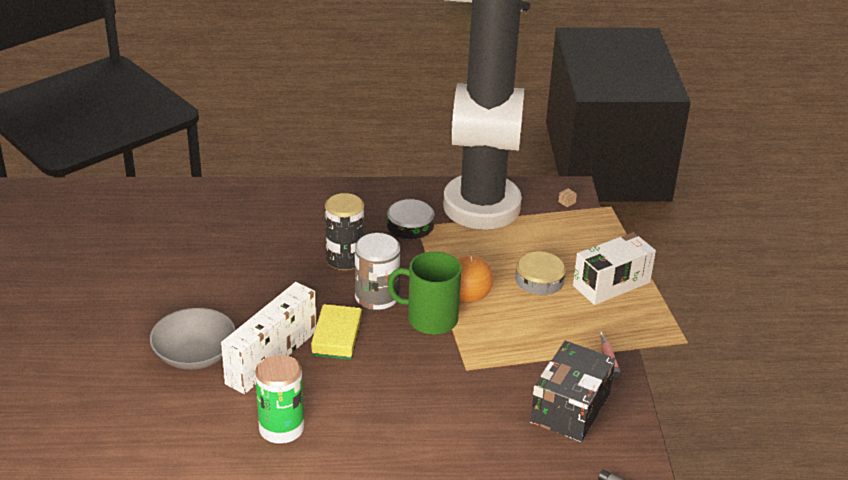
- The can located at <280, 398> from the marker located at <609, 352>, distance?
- 55 centimeters
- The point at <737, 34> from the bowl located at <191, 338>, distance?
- 322 centimeters
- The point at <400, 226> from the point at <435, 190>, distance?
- 18 centimeters
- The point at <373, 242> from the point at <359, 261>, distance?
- 4 centimeters
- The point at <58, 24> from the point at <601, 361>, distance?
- 201 centimeters
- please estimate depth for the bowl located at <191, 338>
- 200 centimeters
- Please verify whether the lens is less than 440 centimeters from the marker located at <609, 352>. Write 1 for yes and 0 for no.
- 1
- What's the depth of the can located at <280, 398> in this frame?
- 177 centimeters
